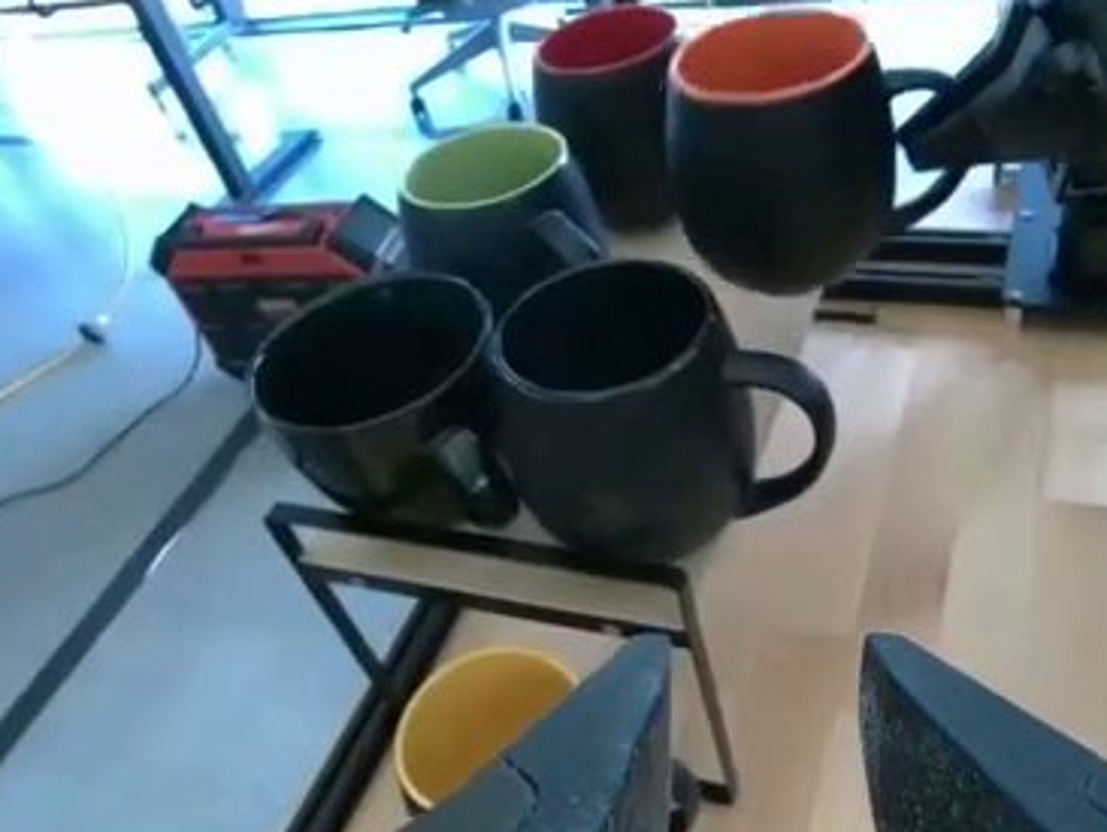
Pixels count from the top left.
how wide would u say the black mug @ x=633, y=425 is
In inches, please. No need to be exact. 4 inches
Guess how far the black mug @ x=633, y=425 is from the lens. In inches, please. No need to be exact. 14 inches
